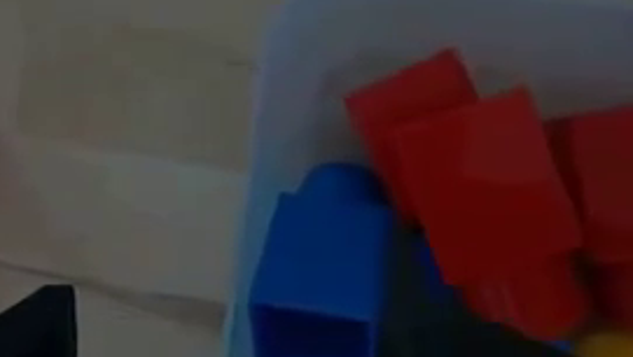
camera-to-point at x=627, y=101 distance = 238 millimeters
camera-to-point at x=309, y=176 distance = 228 millimeters
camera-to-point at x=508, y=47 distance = 240 millimeters
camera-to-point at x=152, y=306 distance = 254 millimeters
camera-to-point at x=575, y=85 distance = 239 millimeters
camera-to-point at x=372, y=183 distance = 223 millimeters
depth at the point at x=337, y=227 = 206 millimeters
